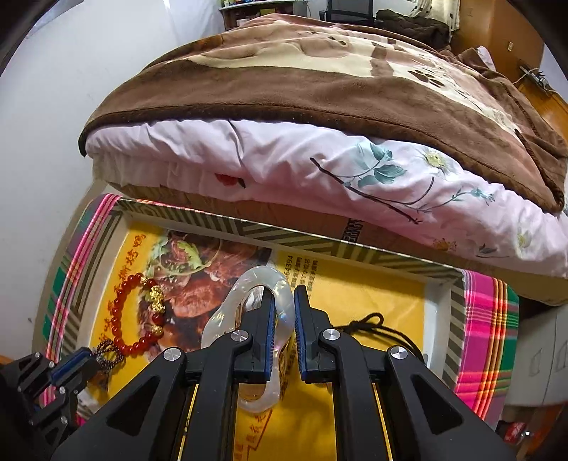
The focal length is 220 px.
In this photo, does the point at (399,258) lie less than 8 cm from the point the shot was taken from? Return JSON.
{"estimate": false}
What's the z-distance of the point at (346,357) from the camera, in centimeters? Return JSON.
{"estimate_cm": 6.3}
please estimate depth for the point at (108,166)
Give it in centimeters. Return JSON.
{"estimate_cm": 43.3}
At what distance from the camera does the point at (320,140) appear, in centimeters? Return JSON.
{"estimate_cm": 30.4}
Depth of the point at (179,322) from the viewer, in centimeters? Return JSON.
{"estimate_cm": 15.3}
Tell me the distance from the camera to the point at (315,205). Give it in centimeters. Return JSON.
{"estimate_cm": 34.8}
